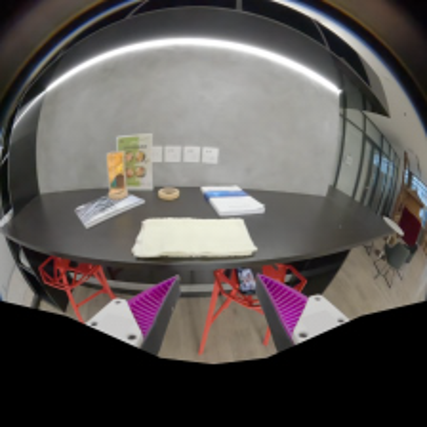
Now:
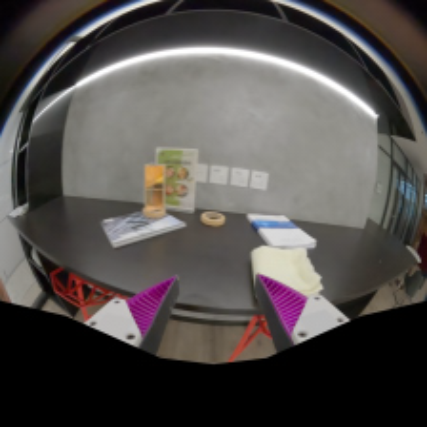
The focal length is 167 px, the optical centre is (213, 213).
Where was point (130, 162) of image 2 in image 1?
[95, 153]
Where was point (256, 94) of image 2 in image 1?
[206, 78]
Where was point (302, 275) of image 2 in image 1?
[243, 235]
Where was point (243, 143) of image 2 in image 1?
[193, 124]
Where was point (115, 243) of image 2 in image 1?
[87, 224]
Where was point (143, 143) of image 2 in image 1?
[105, 134]
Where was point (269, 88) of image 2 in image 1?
[220, 71]
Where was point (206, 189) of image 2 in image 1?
[162, 168]
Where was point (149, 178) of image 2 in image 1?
[111, 165]
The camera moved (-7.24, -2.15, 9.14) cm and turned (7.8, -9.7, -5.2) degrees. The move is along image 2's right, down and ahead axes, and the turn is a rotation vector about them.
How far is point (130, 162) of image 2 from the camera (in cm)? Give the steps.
Same point in image 1: (95, 153)
Lens distortion: too large to triangulate
Depth ~ 80.0 cm
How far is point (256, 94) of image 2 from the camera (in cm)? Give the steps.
Same point in image 1: (206, 78)
Lens distortion: too large to triangulate
Depth ~ 67.0 cm
